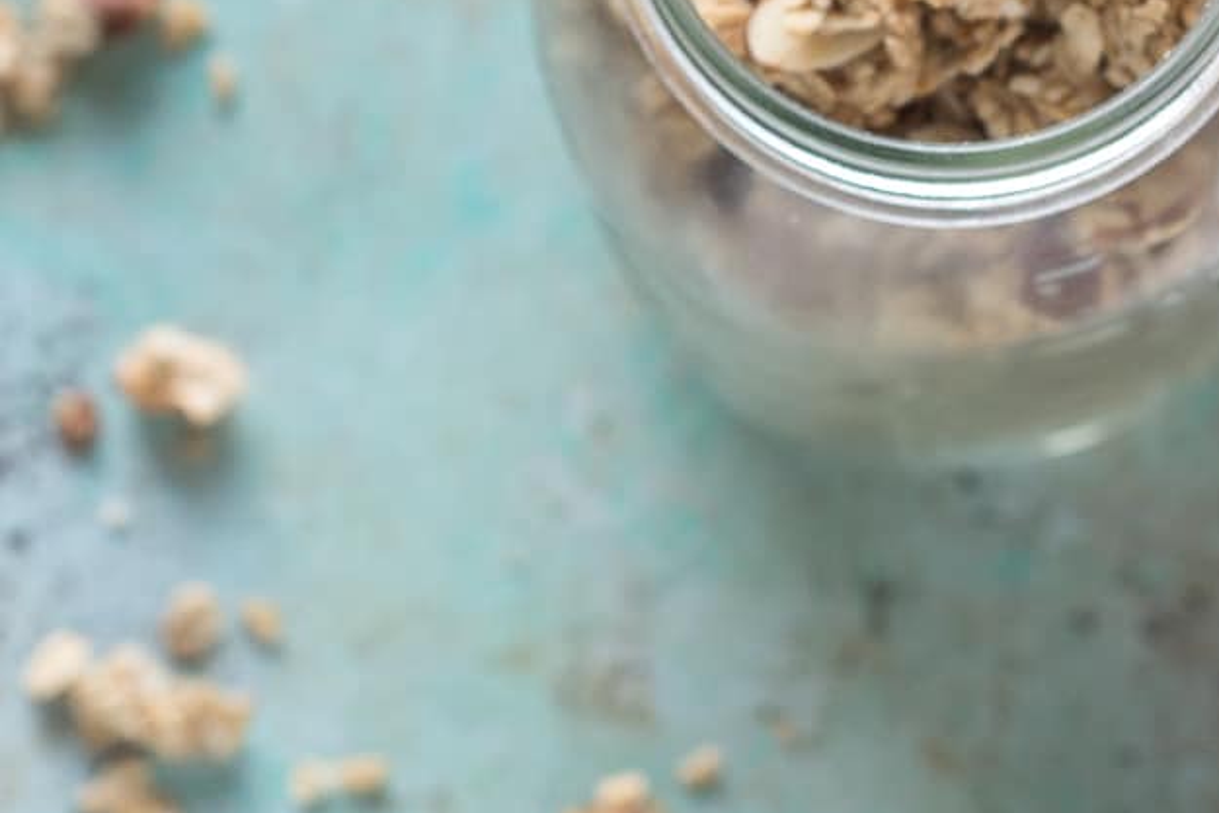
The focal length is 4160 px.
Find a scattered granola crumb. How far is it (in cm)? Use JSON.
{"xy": [155, 710], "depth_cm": 55.3}
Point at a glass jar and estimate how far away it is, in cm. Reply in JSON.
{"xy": [985, 221], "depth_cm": 44.3}
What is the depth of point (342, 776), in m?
0.556
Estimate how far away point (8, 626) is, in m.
0.561
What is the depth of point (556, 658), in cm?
55.7
